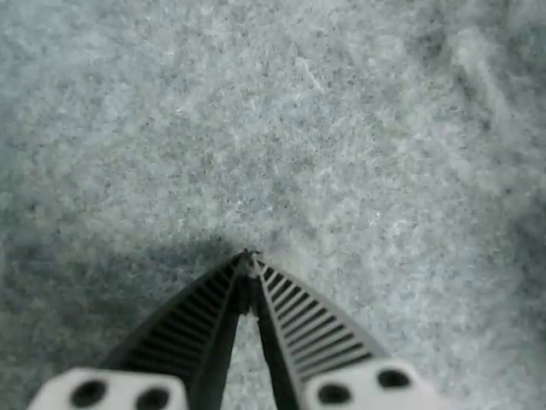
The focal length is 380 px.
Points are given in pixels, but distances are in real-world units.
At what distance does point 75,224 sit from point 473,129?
14.7cm

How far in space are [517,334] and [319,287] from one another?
7.4cm

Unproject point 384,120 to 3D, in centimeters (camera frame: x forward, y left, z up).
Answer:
(14.3, -4.1, 3.2)

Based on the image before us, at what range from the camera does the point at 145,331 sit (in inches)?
3.65

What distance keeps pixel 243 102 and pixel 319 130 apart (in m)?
0.03

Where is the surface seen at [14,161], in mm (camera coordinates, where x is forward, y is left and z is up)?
(134, 90, 15)

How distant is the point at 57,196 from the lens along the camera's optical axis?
13.4 cm

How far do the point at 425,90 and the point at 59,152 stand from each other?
0.13 metres

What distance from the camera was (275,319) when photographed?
97mm

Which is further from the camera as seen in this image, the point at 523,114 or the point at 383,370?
the point at 523,114

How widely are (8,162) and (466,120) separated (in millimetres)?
165

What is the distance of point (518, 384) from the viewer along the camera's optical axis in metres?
0.14

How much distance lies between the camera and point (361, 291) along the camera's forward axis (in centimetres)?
13.9

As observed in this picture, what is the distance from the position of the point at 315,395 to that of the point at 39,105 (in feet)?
0.43

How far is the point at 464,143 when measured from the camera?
0.470 ft

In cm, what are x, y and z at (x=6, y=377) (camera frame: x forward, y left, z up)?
(12.8, 9.0, -5.8)

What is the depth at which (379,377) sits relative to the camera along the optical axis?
0.248 feet

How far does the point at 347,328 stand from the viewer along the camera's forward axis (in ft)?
0.30

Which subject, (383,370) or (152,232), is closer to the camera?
(383,370)

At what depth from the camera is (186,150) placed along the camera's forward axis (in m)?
0.14

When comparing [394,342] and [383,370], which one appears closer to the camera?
[383,370]
